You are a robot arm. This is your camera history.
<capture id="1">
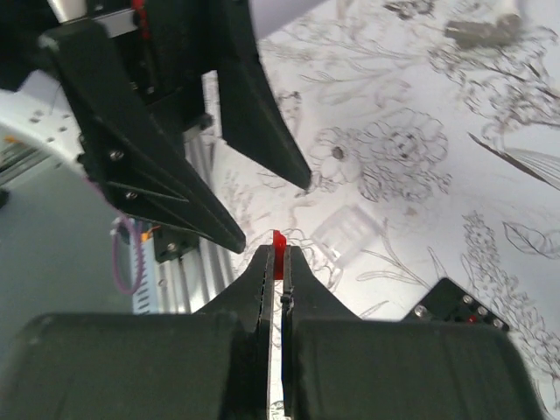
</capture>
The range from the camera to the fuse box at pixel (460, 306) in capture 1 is 31.9 centimeters.
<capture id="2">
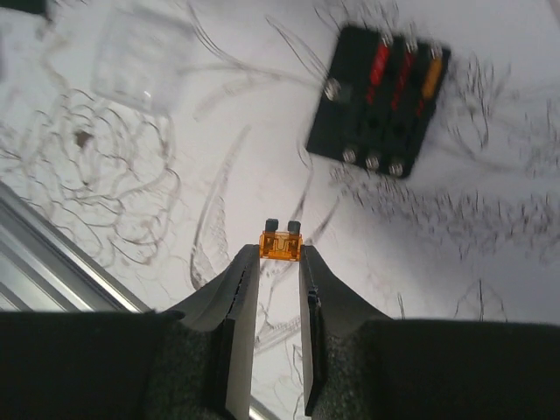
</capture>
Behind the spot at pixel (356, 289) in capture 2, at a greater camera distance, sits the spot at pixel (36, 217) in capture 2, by 3.5 centimeters.
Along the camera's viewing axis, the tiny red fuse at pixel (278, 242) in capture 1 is 14.2 centimeters out.
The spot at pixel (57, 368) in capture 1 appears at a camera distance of 3.1 centimeters.
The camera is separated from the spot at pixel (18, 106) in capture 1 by 37.8 centimeters.
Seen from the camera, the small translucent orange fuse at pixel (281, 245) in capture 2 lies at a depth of 14.6 centimeters.
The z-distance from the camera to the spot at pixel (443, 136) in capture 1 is 41.2 centimeters.
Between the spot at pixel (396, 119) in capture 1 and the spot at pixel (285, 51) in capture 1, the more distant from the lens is the spot at pixel (285, 51) in capture 1.
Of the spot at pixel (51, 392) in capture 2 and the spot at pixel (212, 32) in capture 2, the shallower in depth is the spot at pixel (51, 392) in capture 2.
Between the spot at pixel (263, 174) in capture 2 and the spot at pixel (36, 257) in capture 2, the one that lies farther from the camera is the spot at pixel (36, 257) in capture 2.
